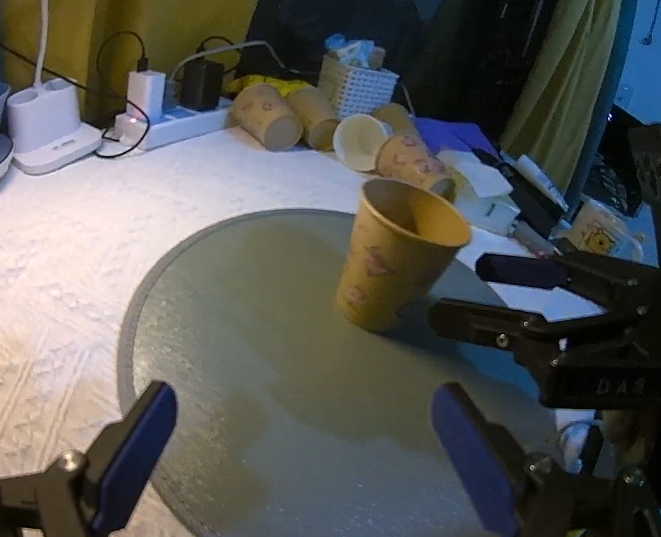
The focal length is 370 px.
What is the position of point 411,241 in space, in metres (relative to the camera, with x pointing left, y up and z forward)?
(-0.043, 0.015, 0.190)

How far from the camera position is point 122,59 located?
1.105ft

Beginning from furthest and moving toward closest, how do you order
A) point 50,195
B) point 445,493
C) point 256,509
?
1. point 50,195
2. point 445,493
3. point 256,509

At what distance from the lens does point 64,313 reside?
7.11 inches

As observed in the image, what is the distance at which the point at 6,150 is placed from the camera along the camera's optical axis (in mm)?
249

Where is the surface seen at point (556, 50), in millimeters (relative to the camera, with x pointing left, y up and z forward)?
(-703, 674, 810)

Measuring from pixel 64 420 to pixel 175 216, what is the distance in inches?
7.70

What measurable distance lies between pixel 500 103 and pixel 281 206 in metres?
1.005

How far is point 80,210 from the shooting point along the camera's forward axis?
10.12 inches

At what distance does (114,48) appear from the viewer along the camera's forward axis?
1.068ft

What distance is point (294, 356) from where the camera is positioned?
213 mm

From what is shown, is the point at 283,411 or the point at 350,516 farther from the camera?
the point at 283,411

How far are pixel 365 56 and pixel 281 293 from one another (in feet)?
1.479

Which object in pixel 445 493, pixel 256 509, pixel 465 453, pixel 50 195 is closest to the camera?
pixel 465 453

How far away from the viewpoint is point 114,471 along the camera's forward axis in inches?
2.52

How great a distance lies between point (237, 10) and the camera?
397 millimetres

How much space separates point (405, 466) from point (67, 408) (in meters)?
0.183

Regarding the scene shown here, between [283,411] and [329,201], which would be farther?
[329,201]

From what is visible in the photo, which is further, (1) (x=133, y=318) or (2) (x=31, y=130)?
(2) (x=31, y=130)

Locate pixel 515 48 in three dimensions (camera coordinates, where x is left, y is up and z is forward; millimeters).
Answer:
(-590, 697, 890)

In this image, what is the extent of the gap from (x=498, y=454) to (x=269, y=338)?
0.539 feet

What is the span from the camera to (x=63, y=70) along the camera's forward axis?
0.293 meters

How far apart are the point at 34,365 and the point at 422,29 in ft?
3.673
